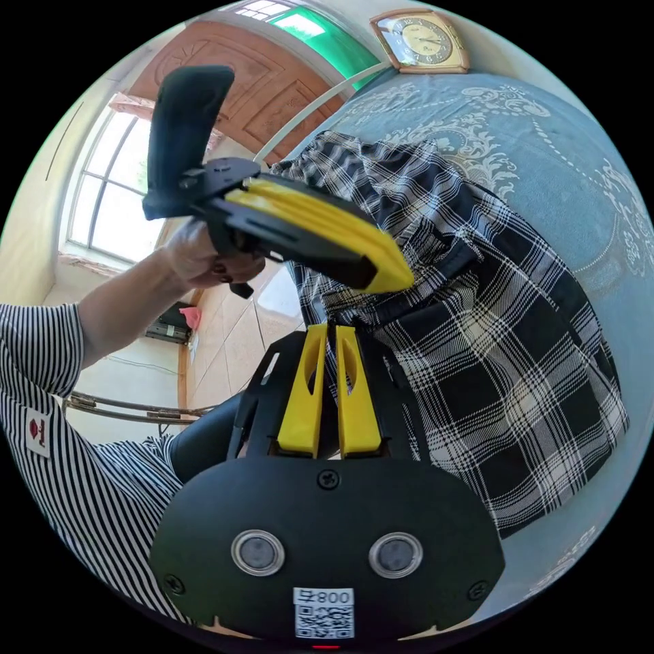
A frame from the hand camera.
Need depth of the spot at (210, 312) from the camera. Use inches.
77 in, roughly.
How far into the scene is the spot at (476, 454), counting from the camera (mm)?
88 mm or so.
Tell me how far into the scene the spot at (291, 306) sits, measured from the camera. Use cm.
Maybe 102 cm.
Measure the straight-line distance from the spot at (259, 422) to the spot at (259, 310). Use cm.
126 cm or so.
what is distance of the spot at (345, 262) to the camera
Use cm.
Maybe 8 cm.
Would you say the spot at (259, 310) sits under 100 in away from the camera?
Yes
